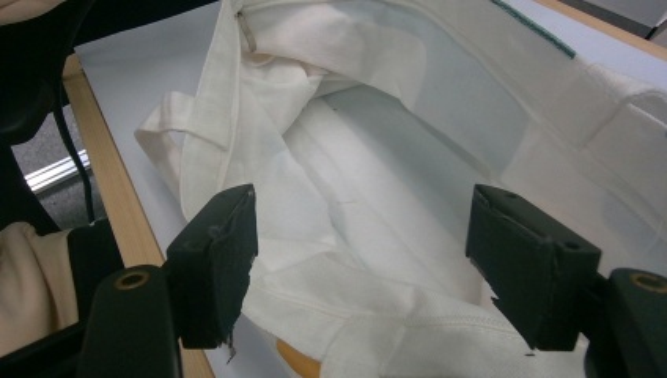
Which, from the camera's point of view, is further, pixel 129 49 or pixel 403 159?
pixel 129 49

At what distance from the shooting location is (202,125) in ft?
0.673

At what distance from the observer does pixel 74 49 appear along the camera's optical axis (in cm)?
41.0

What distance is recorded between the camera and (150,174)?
30.5cm

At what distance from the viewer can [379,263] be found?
0.241m

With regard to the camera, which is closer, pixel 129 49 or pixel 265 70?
pixel 265 70

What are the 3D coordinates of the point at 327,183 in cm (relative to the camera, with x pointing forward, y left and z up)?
(27.9, 0.4, 0.4)

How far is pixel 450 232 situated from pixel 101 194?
11.89 inches

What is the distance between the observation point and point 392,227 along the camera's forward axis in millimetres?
256

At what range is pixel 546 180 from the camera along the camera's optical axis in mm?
175

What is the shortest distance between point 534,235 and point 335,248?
0.543 ft

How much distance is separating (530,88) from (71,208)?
123.2 centimetres

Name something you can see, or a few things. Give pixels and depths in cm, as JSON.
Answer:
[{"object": "white cloth tote bag", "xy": [378, 166], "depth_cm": 28.8}]

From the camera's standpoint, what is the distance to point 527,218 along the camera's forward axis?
0.079 meters

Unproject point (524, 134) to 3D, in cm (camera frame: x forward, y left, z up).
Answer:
(17.9, -10.1, 2.8)

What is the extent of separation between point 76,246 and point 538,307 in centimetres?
41.6

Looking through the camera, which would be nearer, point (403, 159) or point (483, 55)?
point (483, 55)

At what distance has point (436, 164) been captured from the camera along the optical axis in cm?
28.7
